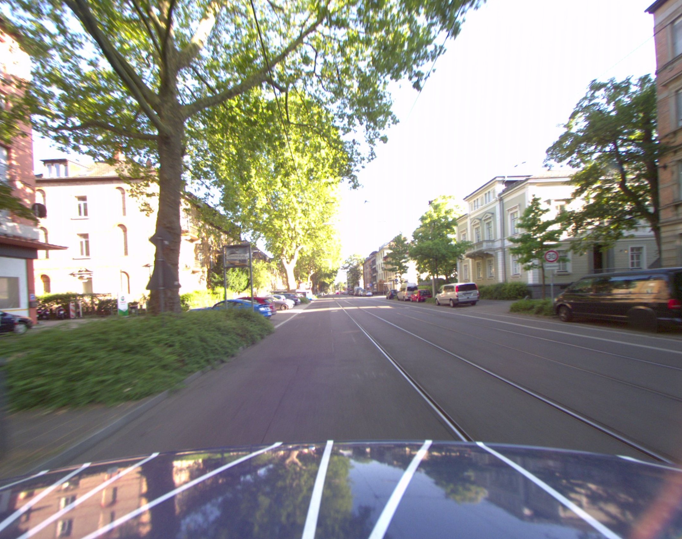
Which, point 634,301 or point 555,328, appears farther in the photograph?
point 555,328

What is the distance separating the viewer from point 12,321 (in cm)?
1230

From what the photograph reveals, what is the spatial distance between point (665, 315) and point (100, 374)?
46.2 ft

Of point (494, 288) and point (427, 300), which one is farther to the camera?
point (427, 300)

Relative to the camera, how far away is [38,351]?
15.4ft

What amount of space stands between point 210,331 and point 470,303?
67.3ft

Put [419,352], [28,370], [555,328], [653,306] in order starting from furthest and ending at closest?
[555,328]
[653,306]
[419,352]
[28,370]

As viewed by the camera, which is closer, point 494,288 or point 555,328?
point 555,328

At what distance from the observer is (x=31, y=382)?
3923 mm

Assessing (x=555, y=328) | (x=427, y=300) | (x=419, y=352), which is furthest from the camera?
(x=427, y=300)

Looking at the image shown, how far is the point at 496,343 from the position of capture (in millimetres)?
8306

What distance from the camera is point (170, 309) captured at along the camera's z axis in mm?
8079

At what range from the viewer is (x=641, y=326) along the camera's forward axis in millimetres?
9507

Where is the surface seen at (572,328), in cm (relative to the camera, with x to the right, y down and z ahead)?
(899, 233, 1145)

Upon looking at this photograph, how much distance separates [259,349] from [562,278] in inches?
1019

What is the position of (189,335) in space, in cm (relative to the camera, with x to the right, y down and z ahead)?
(-342, 149, 636)

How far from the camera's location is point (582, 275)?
24.5 meters

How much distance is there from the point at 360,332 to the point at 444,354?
4603mm

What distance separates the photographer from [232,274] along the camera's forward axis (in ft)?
129

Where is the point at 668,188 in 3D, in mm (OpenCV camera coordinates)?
(15906, -3832, 15124)

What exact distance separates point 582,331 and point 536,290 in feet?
50.1

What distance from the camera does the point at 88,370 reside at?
13.9ft

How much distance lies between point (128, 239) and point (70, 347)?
27399 millimetres
